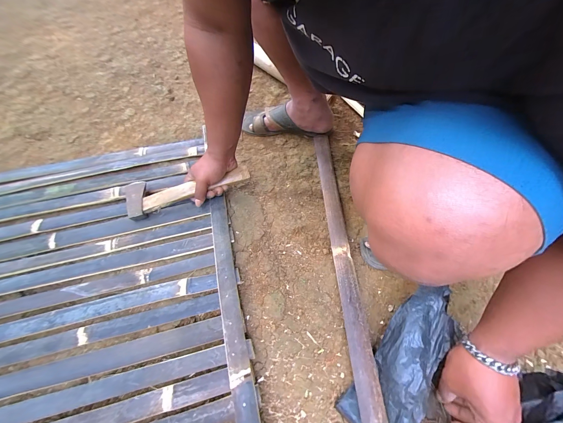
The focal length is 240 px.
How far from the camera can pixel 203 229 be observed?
513 mm

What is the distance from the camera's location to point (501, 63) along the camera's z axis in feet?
0.43

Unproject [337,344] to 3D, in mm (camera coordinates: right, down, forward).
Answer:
(95, 226, 412)

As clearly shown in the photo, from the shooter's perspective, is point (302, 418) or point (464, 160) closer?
point (464, 160)

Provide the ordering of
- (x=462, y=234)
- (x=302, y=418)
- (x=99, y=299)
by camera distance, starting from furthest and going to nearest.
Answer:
(x=99, y=299) → (x=302, y=418) → (x=462, y=234)

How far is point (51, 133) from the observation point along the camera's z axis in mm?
682

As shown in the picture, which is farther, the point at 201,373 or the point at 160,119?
the point at 160,119

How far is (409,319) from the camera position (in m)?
0.37

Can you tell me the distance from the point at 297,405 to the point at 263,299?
6.51 inches

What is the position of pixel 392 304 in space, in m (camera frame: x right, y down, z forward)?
(0.210, 0.176, 0.457)

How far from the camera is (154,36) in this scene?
3.332 feet

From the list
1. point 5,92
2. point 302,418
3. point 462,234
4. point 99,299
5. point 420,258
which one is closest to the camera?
point 462,234

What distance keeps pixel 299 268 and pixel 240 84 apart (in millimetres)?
351

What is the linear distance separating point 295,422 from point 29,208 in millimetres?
722

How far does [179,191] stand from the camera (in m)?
0.51

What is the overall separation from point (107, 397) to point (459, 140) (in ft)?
1.79

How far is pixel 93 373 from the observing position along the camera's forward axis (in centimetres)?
37.7

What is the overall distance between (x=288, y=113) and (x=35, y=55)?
1014 millimetres

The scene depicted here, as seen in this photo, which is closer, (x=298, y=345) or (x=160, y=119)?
(x=298, y=345)

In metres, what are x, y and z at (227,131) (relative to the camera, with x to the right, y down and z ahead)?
(-0.099, -0.148, 0.445)

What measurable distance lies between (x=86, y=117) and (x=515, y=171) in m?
0.96

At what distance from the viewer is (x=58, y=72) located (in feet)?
2.74

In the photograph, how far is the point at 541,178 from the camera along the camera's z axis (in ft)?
0.51
